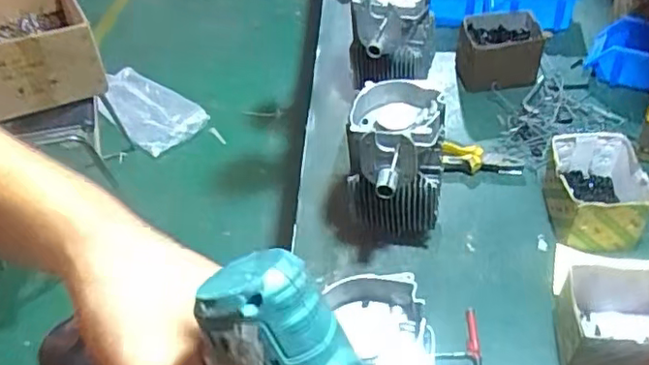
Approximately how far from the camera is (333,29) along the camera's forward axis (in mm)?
1343

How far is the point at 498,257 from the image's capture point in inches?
34.65

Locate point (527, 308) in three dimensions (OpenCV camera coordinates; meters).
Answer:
(0.277, 0.171, 0.814)

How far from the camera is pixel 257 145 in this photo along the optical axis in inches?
83.09

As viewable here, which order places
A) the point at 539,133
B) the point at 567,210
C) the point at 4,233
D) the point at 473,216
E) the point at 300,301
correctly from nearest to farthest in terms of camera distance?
the point at 300,301, the point at 4,233, the point at 567,210, the point at 473,216, the point at 539,133

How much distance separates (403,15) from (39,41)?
943 millimetres

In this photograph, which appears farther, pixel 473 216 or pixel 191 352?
pixel 473 216

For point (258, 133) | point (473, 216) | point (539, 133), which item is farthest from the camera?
point (258, 133)

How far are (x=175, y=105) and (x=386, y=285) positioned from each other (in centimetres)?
180.3

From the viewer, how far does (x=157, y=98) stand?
2.324 meters

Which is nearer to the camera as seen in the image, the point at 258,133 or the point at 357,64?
the point at 357,64

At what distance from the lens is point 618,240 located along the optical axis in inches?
32.52

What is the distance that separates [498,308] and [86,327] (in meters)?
0.657

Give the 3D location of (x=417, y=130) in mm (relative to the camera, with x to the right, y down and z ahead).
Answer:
(117, -65, 768)

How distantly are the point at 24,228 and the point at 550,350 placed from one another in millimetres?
659

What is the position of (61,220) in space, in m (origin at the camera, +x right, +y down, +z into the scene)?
(-0.118, 0.018, 0.287)

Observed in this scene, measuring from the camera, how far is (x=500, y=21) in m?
1.123

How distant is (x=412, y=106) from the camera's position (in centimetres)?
84.1

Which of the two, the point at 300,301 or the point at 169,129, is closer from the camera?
the point at 300,301

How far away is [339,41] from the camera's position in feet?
4.350

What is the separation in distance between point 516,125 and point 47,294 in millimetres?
1364

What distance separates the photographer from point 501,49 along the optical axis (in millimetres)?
1077

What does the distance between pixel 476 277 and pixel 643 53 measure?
53.0cm
